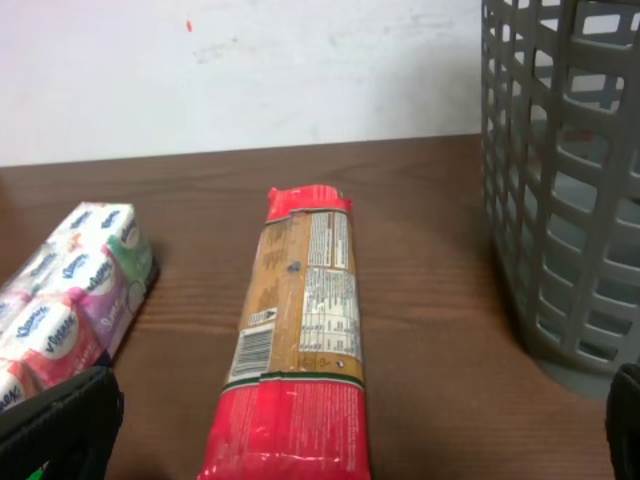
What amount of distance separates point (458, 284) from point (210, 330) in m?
0.205

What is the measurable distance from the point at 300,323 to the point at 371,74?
394mm

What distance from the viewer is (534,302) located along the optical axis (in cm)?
26.5

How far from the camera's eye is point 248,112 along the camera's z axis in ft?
1.988

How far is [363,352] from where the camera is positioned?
1.016 ft

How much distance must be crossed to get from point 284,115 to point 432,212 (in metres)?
0.269

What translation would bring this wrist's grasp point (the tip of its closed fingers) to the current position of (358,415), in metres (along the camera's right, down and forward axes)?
(0.021, 0.066, 0.149)

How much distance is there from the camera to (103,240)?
0.330m

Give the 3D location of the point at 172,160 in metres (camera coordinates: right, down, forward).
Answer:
(-0.214, -0.115, 0.632)

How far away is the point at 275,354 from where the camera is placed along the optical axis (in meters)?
0.276

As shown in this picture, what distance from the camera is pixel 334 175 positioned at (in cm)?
54.3

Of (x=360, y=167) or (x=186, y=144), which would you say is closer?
(x=360, y=167)

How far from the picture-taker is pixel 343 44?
0.547 m

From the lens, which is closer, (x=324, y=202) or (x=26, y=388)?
(x=26, y=388)

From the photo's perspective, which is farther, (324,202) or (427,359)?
(324,202)

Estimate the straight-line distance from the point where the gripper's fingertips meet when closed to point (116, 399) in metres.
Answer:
0.047

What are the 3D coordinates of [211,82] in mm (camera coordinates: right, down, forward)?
(-146, -213, 584)

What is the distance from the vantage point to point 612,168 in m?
0.172

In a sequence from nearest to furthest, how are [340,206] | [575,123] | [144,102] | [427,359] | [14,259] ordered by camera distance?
1. [575,123]
2. [427,359]
3. [340,206]
4. [14,259]
5. [144,102]

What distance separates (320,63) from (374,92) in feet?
0.263

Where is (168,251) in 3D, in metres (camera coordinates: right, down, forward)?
(-0.153, 0.011, 0.440)

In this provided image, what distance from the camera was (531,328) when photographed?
0.919ft

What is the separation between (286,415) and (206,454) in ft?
0.160

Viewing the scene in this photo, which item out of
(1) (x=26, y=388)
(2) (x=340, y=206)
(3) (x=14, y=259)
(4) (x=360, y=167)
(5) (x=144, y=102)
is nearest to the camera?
(1) (x=26, y=388)

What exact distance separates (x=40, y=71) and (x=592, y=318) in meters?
0.697

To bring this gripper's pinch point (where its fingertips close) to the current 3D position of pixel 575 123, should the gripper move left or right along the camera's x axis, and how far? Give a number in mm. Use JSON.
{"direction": "right", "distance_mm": 107}

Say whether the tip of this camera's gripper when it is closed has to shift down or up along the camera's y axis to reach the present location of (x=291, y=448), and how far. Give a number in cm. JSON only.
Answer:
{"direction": "down", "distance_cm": 7.5}
